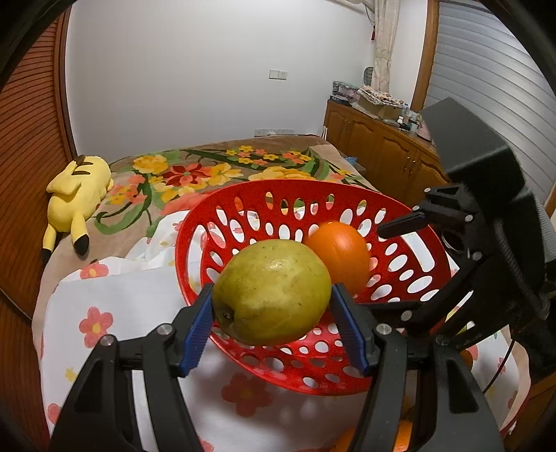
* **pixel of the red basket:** 312,368
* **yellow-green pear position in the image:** 271,292
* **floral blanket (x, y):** 194,174
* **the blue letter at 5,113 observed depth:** Not in frame.
